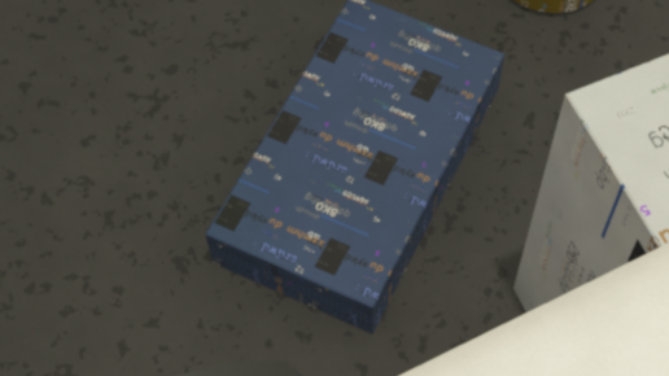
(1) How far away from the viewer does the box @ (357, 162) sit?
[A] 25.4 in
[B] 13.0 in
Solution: A
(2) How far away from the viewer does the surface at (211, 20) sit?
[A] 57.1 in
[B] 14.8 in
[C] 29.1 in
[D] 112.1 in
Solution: C
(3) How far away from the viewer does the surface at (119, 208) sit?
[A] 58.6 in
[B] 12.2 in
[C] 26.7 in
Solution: C
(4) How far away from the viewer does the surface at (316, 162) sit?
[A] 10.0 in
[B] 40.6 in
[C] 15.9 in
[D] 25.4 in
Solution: D
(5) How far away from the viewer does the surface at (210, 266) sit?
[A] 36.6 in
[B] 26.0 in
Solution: B
